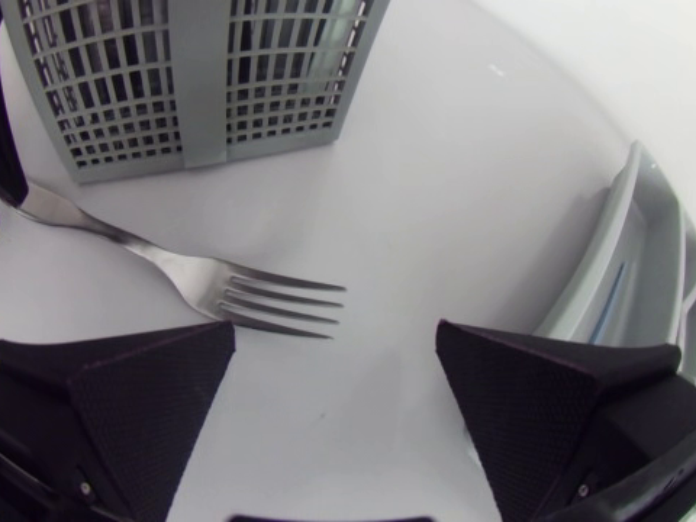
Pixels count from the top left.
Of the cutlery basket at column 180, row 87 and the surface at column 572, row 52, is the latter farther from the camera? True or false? true
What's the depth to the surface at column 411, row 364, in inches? About 5.1 in.
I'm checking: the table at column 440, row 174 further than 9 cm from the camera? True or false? true
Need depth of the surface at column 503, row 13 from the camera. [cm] 44.9 cm or so.
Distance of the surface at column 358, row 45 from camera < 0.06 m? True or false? false
